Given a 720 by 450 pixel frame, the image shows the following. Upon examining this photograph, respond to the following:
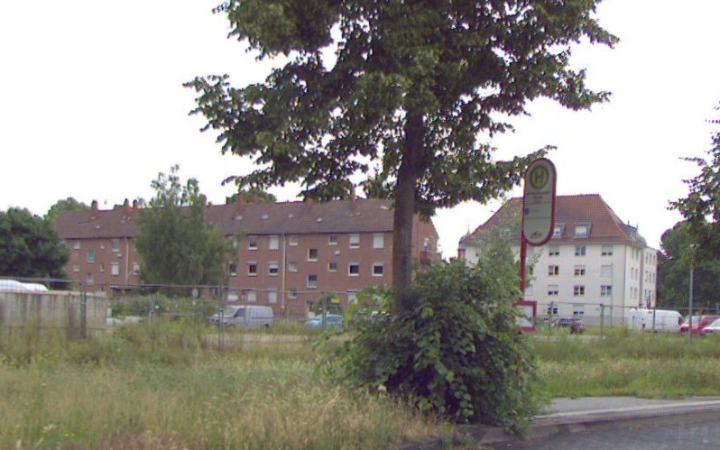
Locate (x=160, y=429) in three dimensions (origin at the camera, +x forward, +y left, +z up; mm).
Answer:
(7673, 1759, -1728)

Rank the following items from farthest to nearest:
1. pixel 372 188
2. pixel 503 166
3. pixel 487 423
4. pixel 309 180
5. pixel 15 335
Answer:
pixel 15 335, pixel 503 166, pixel 372 188, pixel 309 180, pixel 487 423

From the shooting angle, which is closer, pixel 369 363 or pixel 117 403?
pixel 117 403

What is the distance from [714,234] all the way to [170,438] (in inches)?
587

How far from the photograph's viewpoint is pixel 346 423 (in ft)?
28.7

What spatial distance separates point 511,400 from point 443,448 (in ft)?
9.35

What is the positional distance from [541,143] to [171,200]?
66476 millimetres

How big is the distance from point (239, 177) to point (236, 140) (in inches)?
31.0

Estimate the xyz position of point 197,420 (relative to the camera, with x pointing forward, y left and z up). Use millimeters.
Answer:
(8158, 1520, -1745)

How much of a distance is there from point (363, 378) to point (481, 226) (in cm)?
2172

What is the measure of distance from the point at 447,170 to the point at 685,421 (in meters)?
4.95

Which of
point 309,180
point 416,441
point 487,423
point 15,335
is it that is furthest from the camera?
point 15,335

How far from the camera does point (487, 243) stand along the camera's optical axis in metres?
31.6

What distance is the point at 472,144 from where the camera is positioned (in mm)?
13304

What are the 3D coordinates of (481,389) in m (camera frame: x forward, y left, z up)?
(10.55, -1.44, -1.87)

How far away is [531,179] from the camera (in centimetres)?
1287

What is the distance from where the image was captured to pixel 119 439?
23.3ft

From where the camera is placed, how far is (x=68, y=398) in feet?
29.1

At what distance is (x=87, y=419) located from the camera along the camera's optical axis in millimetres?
8739

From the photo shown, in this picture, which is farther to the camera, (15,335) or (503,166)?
(15,335)

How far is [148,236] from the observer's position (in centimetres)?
7565

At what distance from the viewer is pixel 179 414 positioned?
8595mm

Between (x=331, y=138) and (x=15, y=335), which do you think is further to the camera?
(x=15, y=335)
